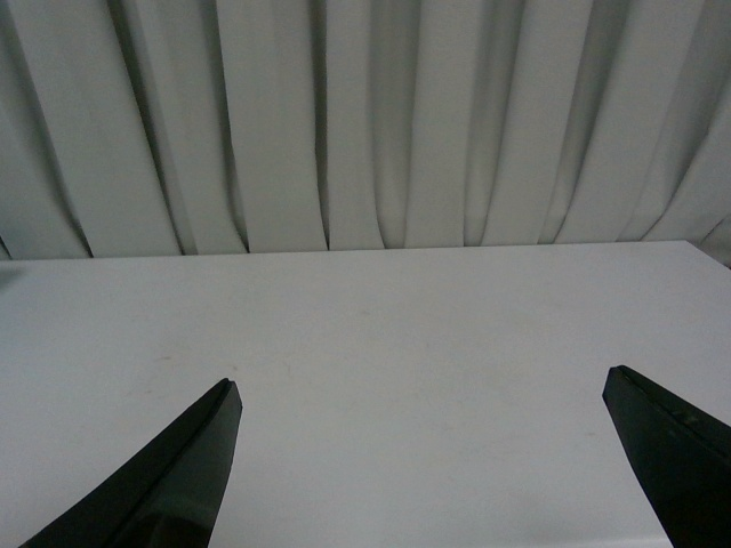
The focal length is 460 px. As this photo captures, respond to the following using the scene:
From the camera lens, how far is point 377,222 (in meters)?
0.648

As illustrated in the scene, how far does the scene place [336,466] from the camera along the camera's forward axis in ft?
1.275

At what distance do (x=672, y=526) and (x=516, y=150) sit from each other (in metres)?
0.576

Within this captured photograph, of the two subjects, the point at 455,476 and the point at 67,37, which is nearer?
the point at 455,476

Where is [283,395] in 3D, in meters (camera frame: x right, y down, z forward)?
(-0.083, 0.117, 0.459)

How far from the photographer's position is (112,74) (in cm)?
52.1

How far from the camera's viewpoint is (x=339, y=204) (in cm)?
63.1

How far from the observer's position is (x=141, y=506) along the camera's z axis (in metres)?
0.069

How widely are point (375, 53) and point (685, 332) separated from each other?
506 mm

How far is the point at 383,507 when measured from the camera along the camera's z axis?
35.6cm

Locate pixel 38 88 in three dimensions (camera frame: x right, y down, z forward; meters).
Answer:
(-0.384, -0.224, 0.528)

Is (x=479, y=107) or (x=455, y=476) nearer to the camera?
(x=455, y=476)

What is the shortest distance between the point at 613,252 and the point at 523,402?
419 millimetres

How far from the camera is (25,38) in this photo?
19.54 inches

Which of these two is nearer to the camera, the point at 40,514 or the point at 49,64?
the point at 40,514

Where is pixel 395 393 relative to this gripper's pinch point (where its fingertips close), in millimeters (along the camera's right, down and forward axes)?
(22, 93, 361)

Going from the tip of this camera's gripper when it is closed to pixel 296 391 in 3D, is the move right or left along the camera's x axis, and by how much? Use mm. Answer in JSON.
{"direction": "left", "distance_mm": 79}

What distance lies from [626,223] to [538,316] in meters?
0.232

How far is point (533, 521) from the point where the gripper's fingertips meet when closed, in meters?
0.319

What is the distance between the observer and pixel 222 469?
0.093 meters

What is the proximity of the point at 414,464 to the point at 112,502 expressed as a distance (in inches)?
13.95

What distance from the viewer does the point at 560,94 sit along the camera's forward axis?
55.4cm

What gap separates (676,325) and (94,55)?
77.0 cm

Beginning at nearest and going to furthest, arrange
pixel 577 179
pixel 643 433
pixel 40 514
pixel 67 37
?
pixel 643 433, pixel 40 514, pixel 67 37, pixel 577 179

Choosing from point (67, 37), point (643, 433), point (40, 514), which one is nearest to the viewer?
point (643, 433)

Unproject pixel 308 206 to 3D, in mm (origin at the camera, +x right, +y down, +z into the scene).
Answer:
(-79, -102, 631)

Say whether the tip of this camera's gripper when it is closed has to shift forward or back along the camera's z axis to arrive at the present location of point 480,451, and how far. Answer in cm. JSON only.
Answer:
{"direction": "forward", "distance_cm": 30.0}
